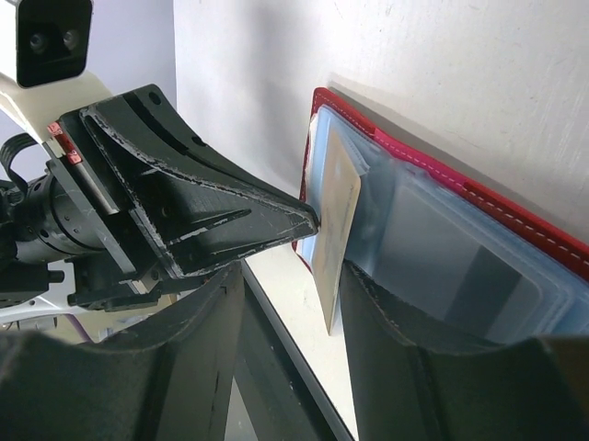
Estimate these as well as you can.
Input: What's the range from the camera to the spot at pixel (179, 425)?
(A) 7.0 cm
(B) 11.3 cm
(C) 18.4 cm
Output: A
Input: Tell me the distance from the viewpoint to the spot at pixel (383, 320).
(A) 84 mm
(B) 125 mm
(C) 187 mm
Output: A
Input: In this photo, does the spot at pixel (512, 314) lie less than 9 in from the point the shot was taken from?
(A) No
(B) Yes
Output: B
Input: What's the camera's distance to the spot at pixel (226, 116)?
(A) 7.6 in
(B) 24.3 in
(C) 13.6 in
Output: C
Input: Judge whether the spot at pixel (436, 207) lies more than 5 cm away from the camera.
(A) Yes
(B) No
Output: A
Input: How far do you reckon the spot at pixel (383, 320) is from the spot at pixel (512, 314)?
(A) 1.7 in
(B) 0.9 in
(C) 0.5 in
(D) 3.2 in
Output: A
